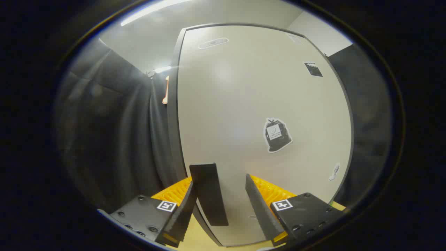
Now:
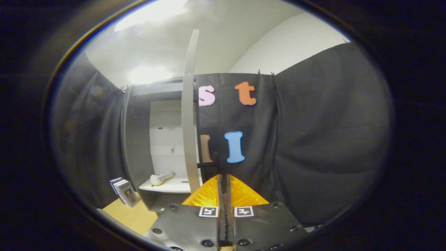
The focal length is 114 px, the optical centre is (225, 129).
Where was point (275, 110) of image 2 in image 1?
hidden
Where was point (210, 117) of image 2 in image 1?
hidden
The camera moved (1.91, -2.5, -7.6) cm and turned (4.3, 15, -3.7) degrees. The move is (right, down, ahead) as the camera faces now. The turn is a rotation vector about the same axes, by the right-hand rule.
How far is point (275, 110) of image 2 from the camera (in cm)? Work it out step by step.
In image 1: hidden, so can't triangulate
Depth by eye ~ 99.7 cm
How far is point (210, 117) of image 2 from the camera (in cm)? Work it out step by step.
In image 1: hidden, so can't triangulate
Depth by eye ~ 100.6 cm
